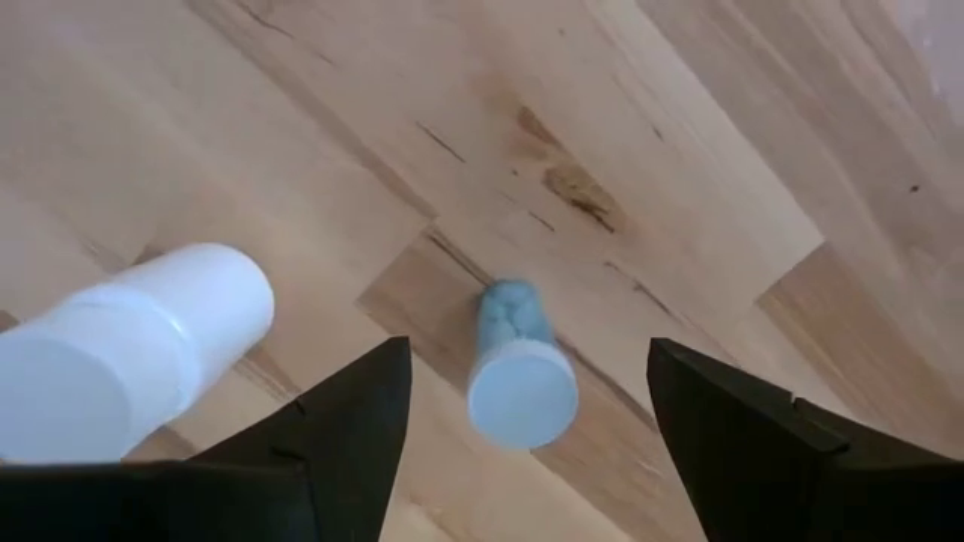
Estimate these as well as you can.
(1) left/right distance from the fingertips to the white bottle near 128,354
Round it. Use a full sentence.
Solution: To be in line with the white bottle near 128,354, the fingertips should slide 4in to the left.
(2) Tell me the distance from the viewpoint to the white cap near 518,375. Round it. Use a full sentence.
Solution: The scene depth at the white cap near 518,375 is 4in.
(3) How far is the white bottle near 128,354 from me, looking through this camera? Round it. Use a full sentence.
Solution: The camera sees the white bottle near 128,354 at a depth of 4in.
